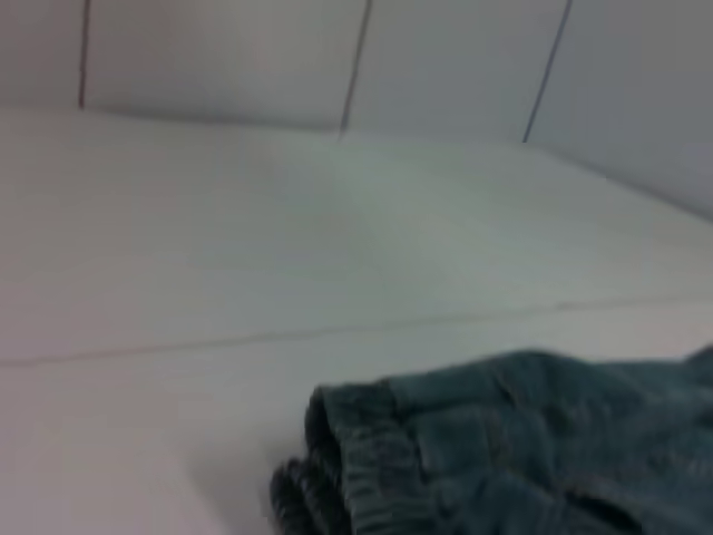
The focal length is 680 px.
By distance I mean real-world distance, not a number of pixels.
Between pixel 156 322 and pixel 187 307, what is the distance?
0.03 meters

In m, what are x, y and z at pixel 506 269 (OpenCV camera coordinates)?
(0.158, -0.002, 0.682)

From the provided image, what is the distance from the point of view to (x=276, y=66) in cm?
99.5

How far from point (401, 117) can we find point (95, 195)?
2.019 ft

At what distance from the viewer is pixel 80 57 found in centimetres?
86.8

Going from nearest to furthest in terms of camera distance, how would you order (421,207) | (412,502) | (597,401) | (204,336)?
1. (412,502)
2. (597,401)
3. (204,336)
4. (421,207)

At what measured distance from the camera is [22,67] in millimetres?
841

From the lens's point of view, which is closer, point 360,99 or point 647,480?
point 647,480

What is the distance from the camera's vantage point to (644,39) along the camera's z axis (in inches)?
43.48

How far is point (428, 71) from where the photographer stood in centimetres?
112.2

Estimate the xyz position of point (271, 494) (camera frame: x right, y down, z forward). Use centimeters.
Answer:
(-3.7, 10.7, 32.6)

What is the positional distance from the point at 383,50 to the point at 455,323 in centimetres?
65.1

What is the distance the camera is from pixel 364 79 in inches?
42.21

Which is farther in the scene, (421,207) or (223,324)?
(421,207)

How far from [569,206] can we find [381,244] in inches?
15.70

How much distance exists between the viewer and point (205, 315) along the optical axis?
0.48 m

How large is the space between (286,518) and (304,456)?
52 millimetres

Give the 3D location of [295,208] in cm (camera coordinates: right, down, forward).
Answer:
(-5.7, -6.6, 72.8)

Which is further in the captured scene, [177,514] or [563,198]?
[563,198]

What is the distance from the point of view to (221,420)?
0.37 m

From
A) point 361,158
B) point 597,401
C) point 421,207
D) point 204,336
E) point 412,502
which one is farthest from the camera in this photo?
point 361,158

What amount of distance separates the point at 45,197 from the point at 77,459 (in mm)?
363

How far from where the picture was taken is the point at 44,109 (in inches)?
34.48
